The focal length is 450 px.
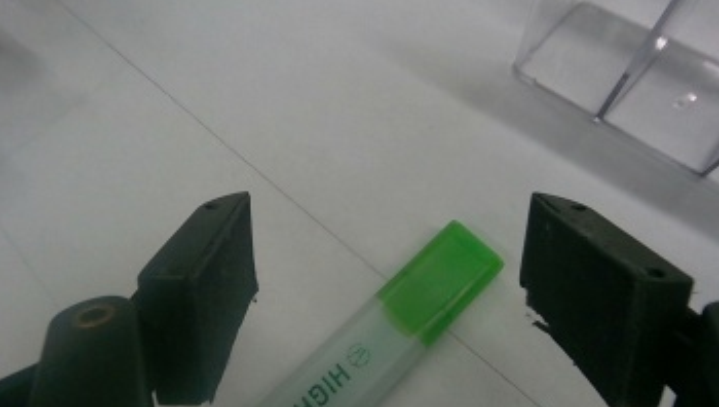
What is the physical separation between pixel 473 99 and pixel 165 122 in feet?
0.460

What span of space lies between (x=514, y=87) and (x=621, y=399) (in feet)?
0.495

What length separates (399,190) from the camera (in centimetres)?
17.9

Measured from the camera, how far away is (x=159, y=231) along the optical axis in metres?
0.180

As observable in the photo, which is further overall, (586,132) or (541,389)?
(586,132)

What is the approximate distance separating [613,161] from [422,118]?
77 millimetres

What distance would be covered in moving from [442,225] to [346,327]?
5.5 centimetres

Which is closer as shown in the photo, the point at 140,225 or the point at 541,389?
the point at 541,389

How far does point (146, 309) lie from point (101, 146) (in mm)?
165

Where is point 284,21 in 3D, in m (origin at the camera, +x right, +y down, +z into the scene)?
(-0.038, -0.093, 0.225)

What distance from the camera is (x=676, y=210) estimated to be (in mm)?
166

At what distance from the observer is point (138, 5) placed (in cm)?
24.0

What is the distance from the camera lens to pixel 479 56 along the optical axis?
0.671 ft

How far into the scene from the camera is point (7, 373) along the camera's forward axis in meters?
0.161

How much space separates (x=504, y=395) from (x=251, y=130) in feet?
0.472

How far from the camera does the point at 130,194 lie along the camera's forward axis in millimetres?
189

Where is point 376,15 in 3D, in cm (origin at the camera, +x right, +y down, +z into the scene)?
(0.9, -9.4, 22.1)

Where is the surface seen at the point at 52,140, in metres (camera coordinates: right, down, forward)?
(-0.144, -0.029, 0.205)

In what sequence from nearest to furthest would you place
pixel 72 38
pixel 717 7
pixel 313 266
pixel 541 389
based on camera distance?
pixel 541 389 → pixel 313 266 → pixel 717 7 → pixel 72 38

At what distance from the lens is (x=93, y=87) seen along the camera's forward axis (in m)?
0.217

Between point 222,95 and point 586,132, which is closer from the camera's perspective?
point 586,132

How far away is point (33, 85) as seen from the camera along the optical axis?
0.220 meters

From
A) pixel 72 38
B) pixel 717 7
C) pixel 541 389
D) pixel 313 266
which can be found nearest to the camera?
pixel 541 389
